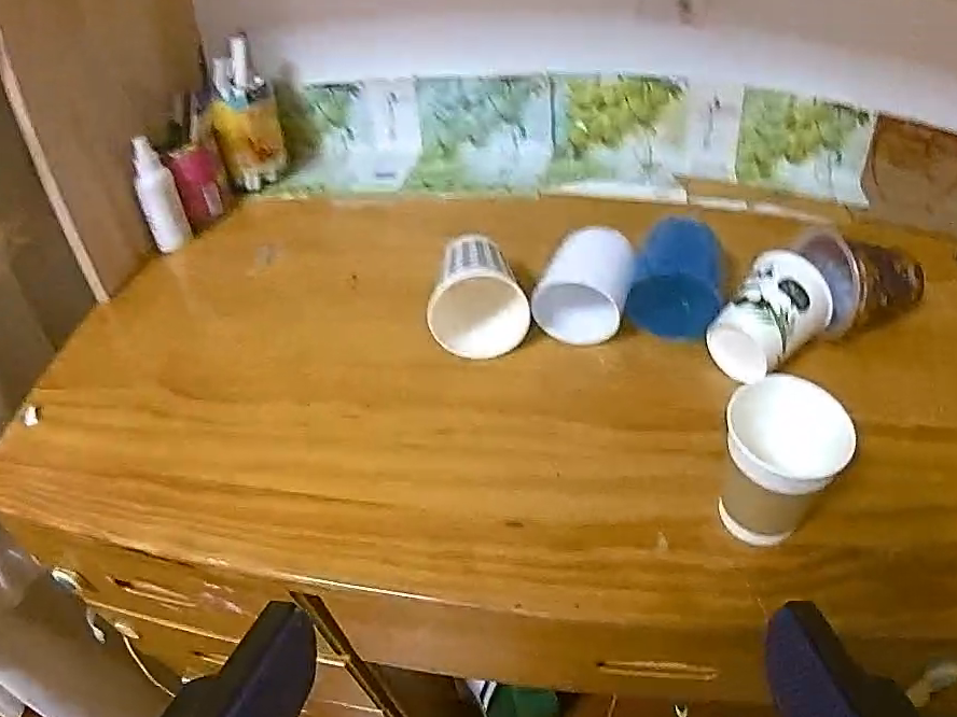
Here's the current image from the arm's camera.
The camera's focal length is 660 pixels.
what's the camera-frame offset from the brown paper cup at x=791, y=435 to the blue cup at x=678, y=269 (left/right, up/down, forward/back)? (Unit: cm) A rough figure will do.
Left 4 centimeters, then up 12 centimeters, then forward 12 centimeters
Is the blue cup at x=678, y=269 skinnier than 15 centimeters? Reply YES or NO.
YES
